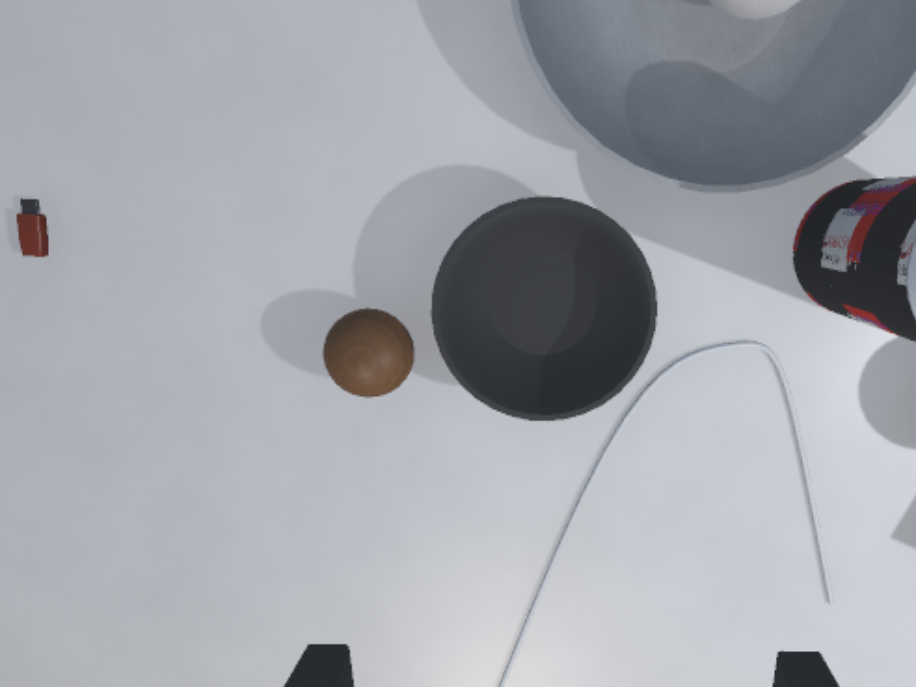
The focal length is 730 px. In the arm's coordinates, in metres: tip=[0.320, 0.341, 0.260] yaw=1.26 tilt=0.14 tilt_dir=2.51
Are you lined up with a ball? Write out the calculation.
Ball: at (369, 352)
Spot straight below the gripper: (539, 356)
Offset right in the image: about -0.077 m
Offset up in the image: about 0.009 m
Image right, in the arm's axes = (cos(yaw), sin(yaw)) = (cos(1.26), sin(1.26)) = (0.306, 0.952)
Image up, in the arm's axes = (-sin(yaw), cos(yaw)) = (-0.952, 0.306)
Move = offset right * image right + offset up * image up = -0.077 * (0.306, 0.952) + 0.009 * (-0.952, 0.306) = (-0.032, -0.071) m
Goal = tip + move = (0.320, 0.341) + (-0.032, -0.071) = (0.288, 0.270) m
Distance to move = sqrt((-0.032)^2 + (-0.071)^2) = 0.078 m
Lined up (within 0.02 m)? 0.078 >= 0.02, so no
